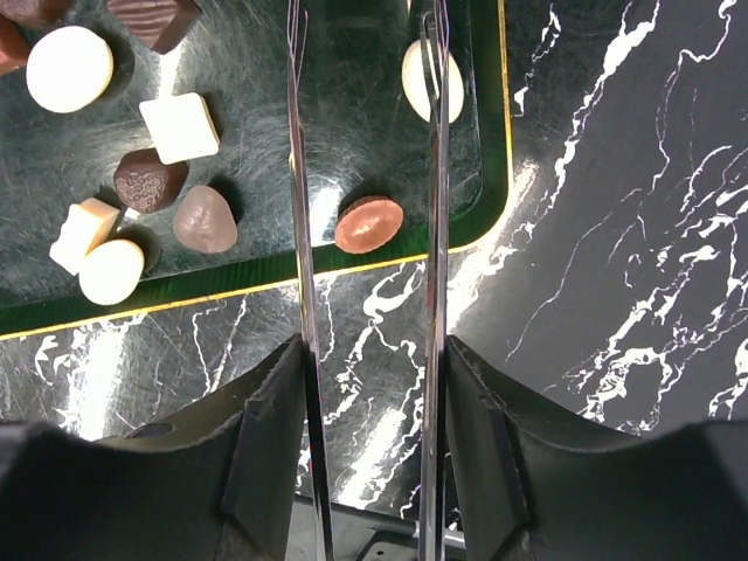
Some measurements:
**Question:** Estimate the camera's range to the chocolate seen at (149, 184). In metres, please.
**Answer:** Roughly 0.219 metres.

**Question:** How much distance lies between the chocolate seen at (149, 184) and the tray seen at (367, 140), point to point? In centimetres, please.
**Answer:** Straight line: 10.8 centimetres.

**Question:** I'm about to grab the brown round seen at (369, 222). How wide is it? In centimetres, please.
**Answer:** Something like 3.6 centimetres.

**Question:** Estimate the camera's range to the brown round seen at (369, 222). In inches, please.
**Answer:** Roughly 9.2 inches.

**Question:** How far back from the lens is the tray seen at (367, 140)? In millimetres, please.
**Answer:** 231 millimetres.

